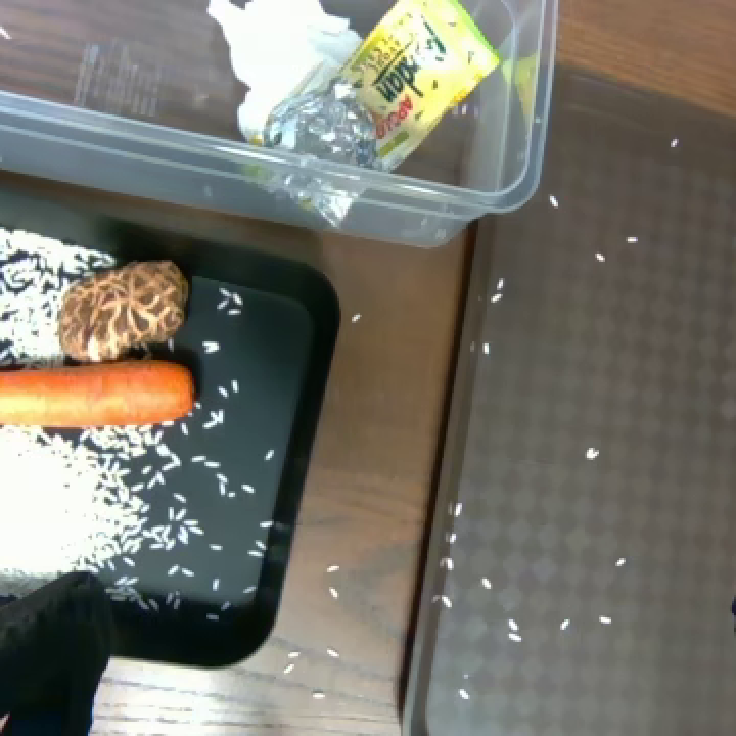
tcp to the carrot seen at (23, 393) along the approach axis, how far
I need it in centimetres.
~18.8 centimetres
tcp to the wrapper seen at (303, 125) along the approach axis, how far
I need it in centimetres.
~25.3 centimetres
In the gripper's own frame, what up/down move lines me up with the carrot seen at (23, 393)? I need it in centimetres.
down 6.7 centimetres
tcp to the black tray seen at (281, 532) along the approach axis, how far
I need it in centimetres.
~18.8 centimetres
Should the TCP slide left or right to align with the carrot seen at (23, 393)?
left
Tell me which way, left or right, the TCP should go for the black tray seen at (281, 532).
left
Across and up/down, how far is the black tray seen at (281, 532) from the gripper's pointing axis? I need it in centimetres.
left 7.2 centimetres, down 14.5 centimetres
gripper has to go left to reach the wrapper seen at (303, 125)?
yes
